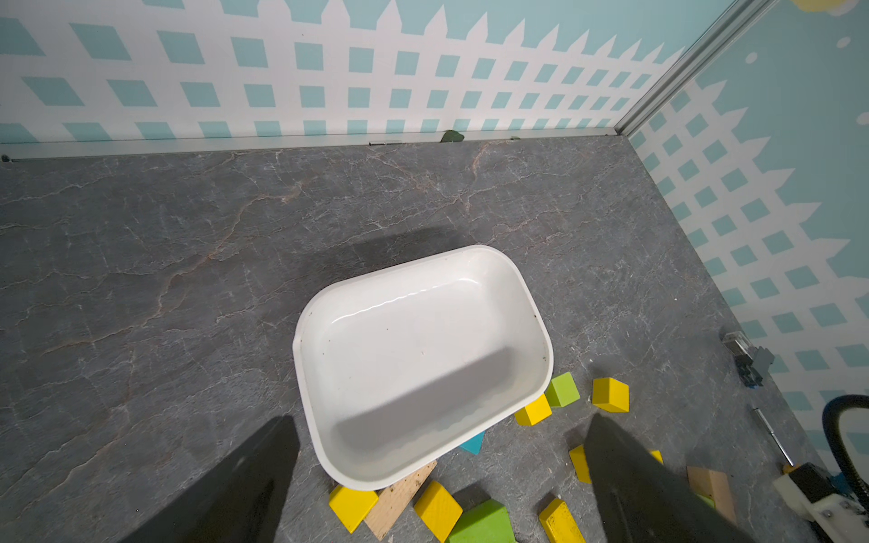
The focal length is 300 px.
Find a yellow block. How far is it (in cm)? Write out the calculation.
Position in the image: (351, 504)
Edges: (334, 489), (366, 515)
Size in the image = sqrt((366 - 334)**2 + (515 - 489)**2) = 41 px
Physical size ~ 3.3 cm
Distance from the camera = focal length * physical size / size in the image = 300 * 3.3 / 41 = 24.1 cm
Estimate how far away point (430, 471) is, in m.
0.292
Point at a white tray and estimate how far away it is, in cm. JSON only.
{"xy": [423, 345], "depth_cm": 34.7}
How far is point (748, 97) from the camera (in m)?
0.512
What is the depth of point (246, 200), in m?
0.353
